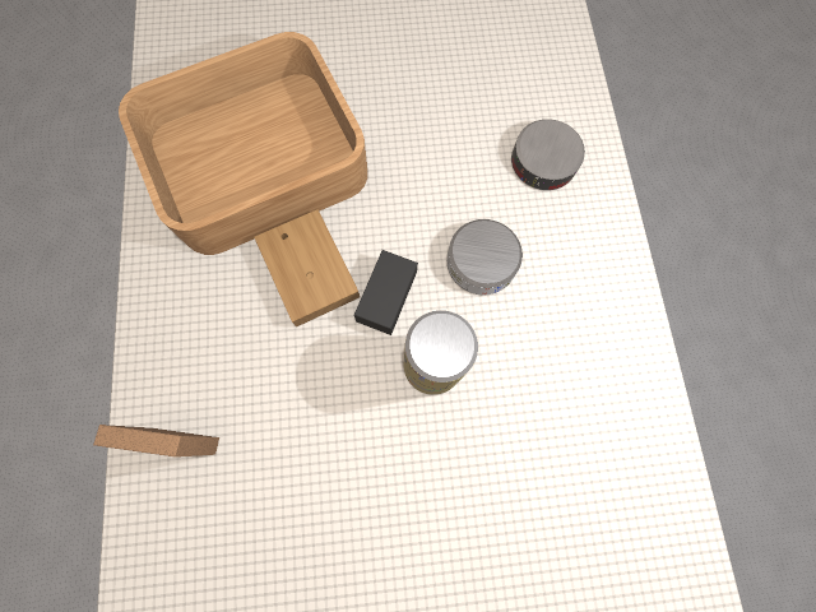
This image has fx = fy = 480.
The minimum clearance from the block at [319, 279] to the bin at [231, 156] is 1cm.
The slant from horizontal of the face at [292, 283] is 0 degrees.
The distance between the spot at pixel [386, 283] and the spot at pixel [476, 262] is 10cm.
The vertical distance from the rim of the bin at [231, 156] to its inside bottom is 6cm.
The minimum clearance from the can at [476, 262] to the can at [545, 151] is 8cm.
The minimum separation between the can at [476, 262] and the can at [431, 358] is 6cm.
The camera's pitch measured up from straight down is 16 degrees.
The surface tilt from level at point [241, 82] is 90 degrees.
